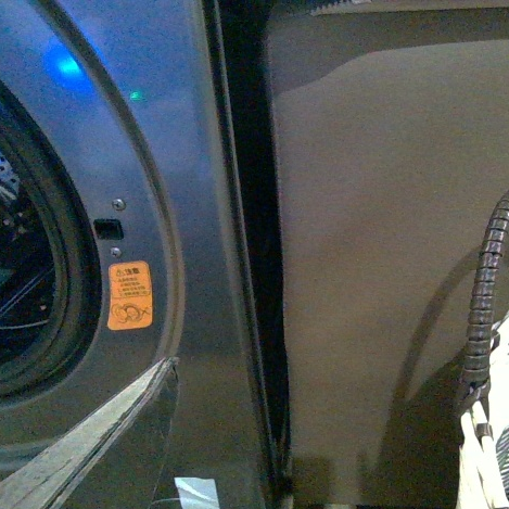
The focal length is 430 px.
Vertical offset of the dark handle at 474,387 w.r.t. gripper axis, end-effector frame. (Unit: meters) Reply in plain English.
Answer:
In the gripper's frame, the dark handle at 474,387 sits relative to its pointing line, up or down, at 0.085 metres down.
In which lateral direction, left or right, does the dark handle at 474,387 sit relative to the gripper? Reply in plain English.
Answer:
The lateral correction needed for the dark handle at 474,387 is to the right.
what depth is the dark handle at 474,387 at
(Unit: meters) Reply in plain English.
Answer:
The z-distance from the camera to the dark handle at 474,387 is 0.207 metres.
